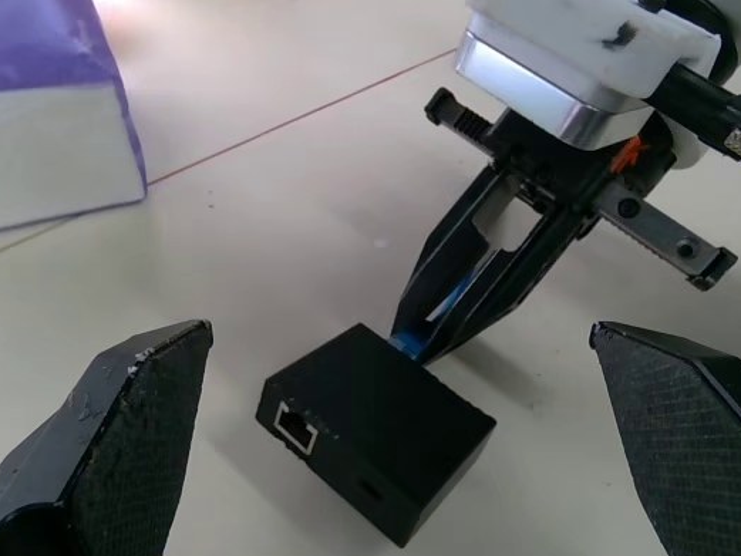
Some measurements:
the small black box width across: 5.7 cm.
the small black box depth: 16.2 cm.
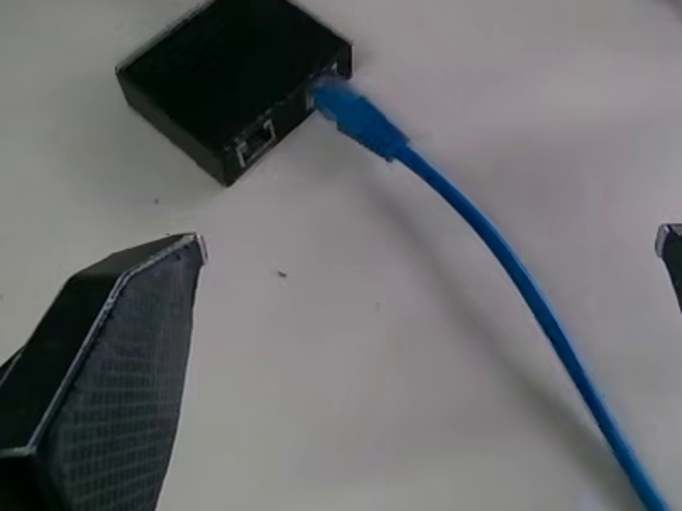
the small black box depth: 19.5 cm.
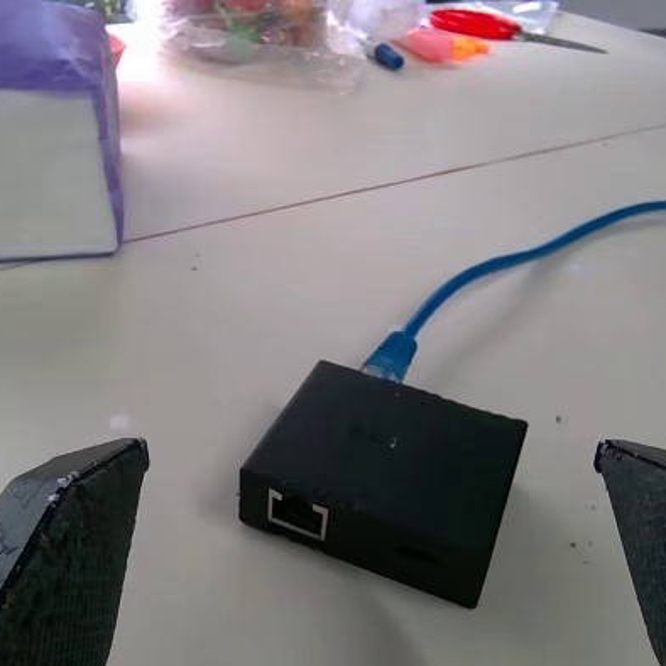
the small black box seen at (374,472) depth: 14.5 cm.
